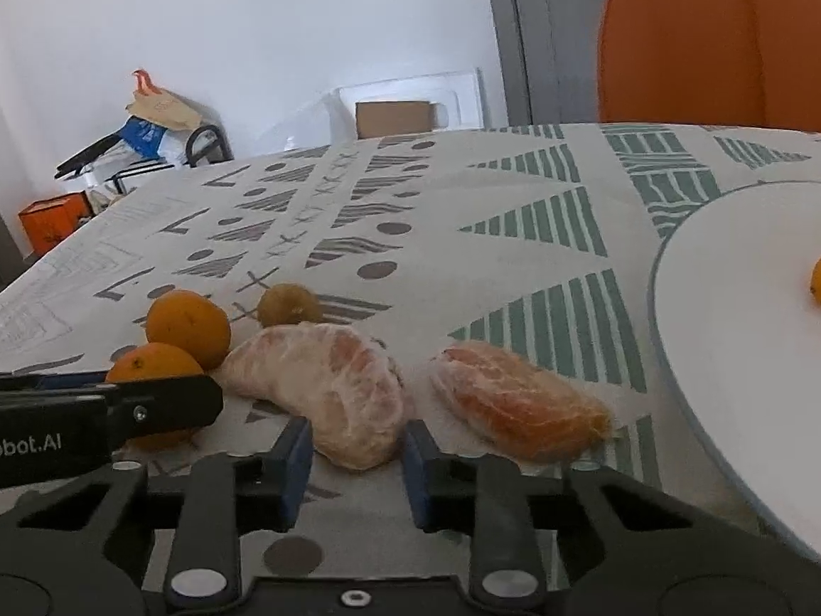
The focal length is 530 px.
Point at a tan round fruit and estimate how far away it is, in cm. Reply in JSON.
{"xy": [287, 304], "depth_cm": 22.3}
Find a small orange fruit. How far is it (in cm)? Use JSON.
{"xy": [184, 319], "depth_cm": 21.1}
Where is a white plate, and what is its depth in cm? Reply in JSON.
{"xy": [792, 390], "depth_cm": 13.5}
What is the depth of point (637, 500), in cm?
7.3
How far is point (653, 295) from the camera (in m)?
0.146
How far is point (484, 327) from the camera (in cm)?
20.7
